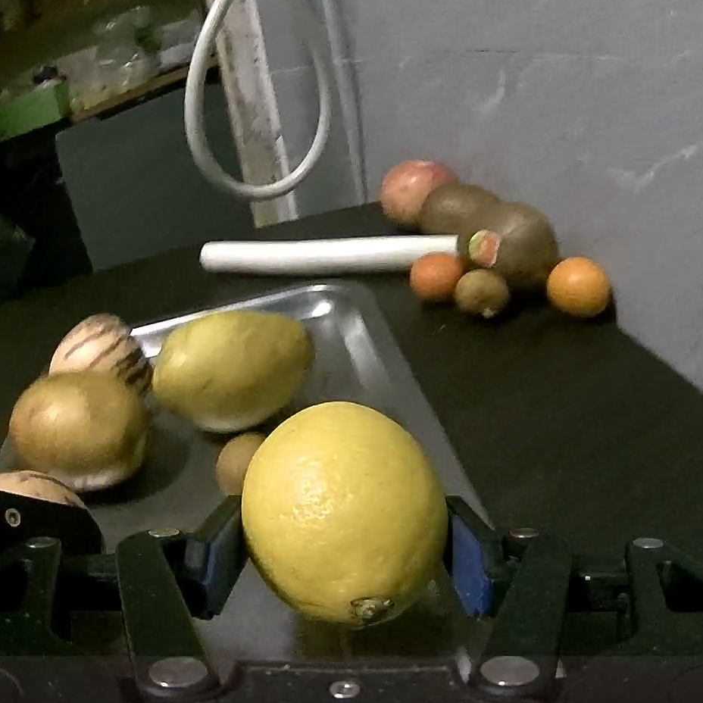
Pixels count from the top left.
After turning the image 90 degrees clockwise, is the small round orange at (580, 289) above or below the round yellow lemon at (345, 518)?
below
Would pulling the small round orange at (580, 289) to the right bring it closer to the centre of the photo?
no
